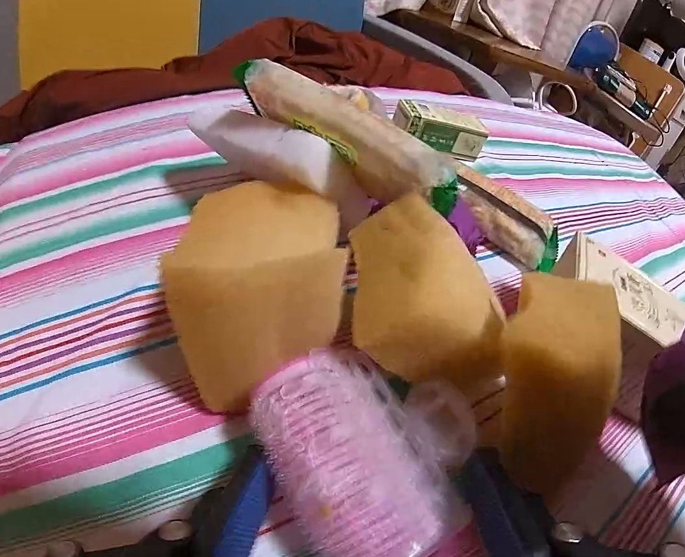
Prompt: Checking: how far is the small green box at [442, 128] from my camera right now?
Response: Around 28.8 centimetres

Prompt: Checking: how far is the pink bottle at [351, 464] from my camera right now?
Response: Around 9.4 centimetres

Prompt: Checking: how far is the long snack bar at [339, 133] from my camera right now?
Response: Around 14.9 centimetres

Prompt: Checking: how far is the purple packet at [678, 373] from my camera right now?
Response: Around 9.2 centimetres

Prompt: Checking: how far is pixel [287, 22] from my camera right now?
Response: Around 47.8 centimetres

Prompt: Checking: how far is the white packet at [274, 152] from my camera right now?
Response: Around 15.6 centimetres

